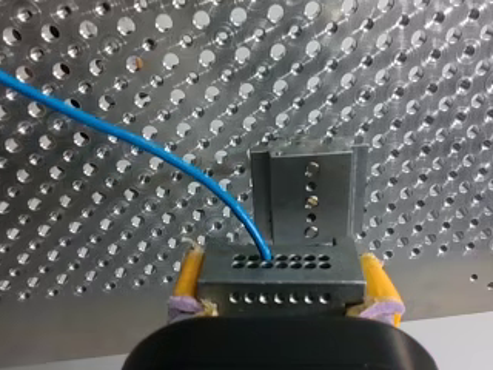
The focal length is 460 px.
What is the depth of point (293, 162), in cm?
16.7
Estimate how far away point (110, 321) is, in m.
0.34
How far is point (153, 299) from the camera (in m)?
0.34
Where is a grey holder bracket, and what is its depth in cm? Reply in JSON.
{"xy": [308, 179], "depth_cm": 17.1}
